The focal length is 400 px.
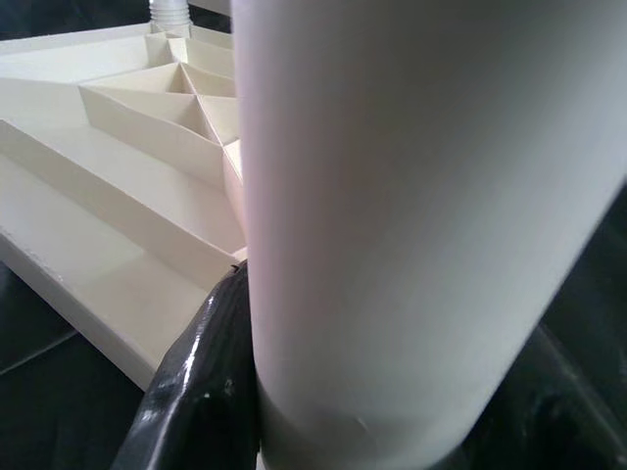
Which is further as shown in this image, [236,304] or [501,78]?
[236,304]

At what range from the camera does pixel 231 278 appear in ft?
0.243

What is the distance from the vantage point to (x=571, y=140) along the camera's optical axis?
42 mm

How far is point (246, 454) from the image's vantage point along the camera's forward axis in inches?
2.37

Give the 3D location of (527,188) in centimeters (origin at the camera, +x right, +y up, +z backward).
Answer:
(2.4, 0.5, -4.4)

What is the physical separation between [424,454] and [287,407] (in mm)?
21

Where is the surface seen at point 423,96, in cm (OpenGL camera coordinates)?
(1.1, 1.3, -3.9)

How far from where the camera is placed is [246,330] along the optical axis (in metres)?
0.063

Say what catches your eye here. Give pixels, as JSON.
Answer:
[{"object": "leg", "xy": [411, 214]}]

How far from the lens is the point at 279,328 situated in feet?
0.176

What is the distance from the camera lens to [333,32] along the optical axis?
0.040m

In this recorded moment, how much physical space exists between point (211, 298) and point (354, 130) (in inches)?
1.70

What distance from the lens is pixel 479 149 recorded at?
0.135 ft

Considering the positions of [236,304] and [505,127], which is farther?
[236,304]

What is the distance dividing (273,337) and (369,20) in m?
0.040

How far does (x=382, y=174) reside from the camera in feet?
0.144

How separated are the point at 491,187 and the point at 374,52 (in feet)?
0.062
